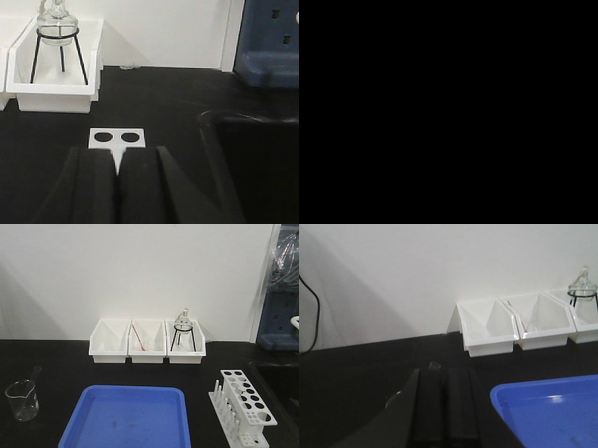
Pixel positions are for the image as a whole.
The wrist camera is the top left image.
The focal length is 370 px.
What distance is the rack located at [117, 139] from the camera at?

47.2 centimeters, roughly.

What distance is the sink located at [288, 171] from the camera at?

75.6 centimeters, roughly.

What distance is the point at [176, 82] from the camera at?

81.4 centimeters, roughly.

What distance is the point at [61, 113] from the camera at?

68.3 centimeters, roughly.

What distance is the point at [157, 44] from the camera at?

84.8 centimeters, roughly.

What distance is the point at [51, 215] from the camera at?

8.4 centimeters, roughly.

